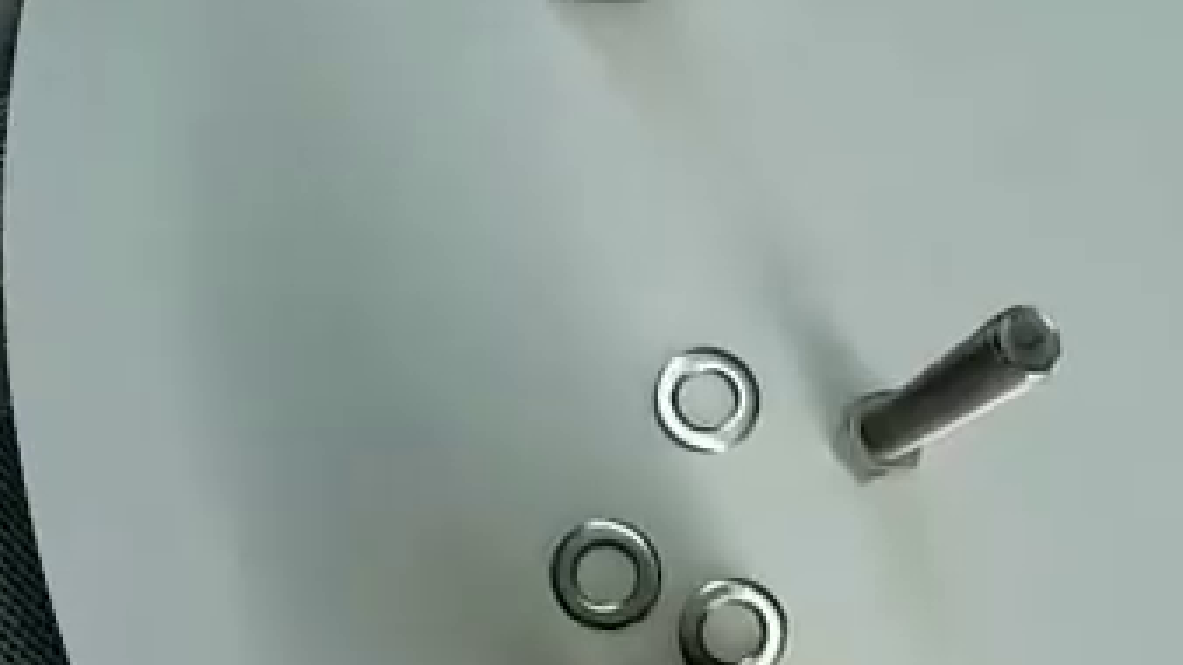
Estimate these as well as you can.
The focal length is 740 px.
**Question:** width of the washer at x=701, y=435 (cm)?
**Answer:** Approximately 2.0 cm

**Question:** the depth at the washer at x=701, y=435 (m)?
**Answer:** Approximately 0.139 m

